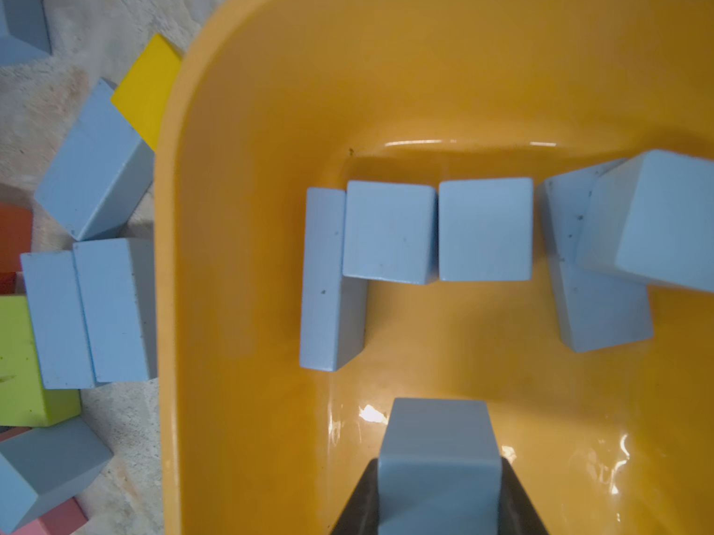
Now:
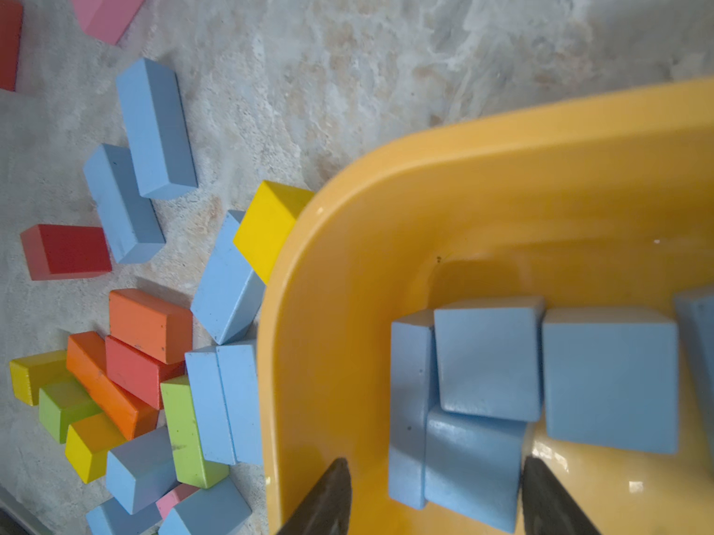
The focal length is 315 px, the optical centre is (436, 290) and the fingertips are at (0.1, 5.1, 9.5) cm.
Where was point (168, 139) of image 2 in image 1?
out of view
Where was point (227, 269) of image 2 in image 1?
[94, 144]
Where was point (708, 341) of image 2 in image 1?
[554, 209]
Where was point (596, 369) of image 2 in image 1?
[476, 218]
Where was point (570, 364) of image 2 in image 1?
[458, 217]
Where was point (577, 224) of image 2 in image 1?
[470, 125]
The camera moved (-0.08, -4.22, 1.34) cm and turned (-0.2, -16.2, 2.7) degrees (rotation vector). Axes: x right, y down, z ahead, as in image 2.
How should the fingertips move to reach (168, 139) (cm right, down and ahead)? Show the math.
In image 1: out of view, so can't triangulate
Depth by eye ≈ 16.9 cm
Right of the camera ≈ -14.4 cm
Down from the camera ≈ -7.6 cm
Offset = (right, down, depth) - fingertips = (-14.4, -7.6, 16.9) - (0.1, 5.1, 9.5) = (-14.5, -12.7, 7.4) cm
Between the fingers? no
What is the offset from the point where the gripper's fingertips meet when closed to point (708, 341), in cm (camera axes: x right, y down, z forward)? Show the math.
In image 1: (554, 209)
Lens distortion: small
With the camera's turn undone = (554, 209) rotated by (0.2, 16.2, -2.7) degrees = (666, 186)
Shift in y = 186 - 341 = -155 px
Pixels from centre = 186 - 290 = -104 px
Depth = (focal length · move down - pixels from centre · move ahead) / shift = (315 · (-4.22) - (-104) · 1.34) / (-155) = (-1329.3 - (-139.36)) / (-155) = -1189.94 / (-155) = 7.7 cm
Right of the camera = (x - centre x) · depth / focal length = (708 - 436) · 7.7 / 315 = 6.6 cm
Down from the camera = (y - centre y) · depth / focal length = (341 - 290) · 7.7 / 315 = 1.2 cm
Offset = (right, down, depth) - fingertips = (6.6, 1.2, 7.7) - (0.1, 5.1, 9.5) = (6.5, -3.9, -1.8) cm
Between the fingers? no
